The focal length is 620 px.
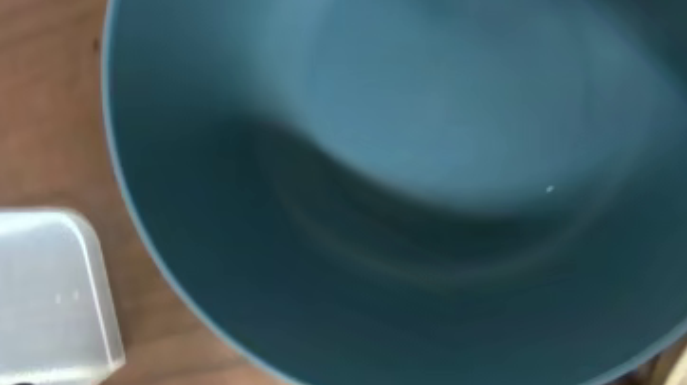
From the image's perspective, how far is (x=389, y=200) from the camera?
0.214m

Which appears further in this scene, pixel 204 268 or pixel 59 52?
pixel 59 52

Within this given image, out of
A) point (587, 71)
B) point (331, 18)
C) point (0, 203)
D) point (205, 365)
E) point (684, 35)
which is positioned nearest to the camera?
point (684, 35)

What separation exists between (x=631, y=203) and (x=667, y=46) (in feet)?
0.151

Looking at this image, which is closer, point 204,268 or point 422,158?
point 204,268

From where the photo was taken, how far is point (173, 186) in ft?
0.600

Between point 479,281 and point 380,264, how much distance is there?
0.111 ft

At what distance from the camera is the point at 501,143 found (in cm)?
20.2

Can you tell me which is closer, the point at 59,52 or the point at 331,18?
the point at 331,18

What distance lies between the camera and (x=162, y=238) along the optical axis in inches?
6.73

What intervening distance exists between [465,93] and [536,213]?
45 mm

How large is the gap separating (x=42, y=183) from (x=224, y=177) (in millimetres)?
103

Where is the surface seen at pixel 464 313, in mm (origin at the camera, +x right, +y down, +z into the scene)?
(37, 37, 189)

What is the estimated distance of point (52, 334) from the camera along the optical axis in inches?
10.06

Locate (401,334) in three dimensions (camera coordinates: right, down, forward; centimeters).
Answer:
(1.7, 4.2, 18.0)

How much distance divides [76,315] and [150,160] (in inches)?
4.28

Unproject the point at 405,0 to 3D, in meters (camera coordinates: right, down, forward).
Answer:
(0.020, -0.064, 0.208)

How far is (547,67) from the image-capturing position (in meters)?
0.197

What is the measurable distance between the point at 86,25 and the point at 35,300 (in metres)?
0.117

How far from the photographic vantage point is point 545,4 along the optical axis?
196mm

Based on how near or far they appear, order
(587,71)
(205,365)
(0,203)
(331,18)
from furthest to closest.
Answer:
1. (0,203)
2. (205,365)
3. (331,18)
4. (587,71)

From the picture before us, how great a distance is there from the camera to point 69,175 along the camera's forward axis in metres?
0.252

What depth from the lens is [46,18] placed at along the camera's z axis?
250 mm
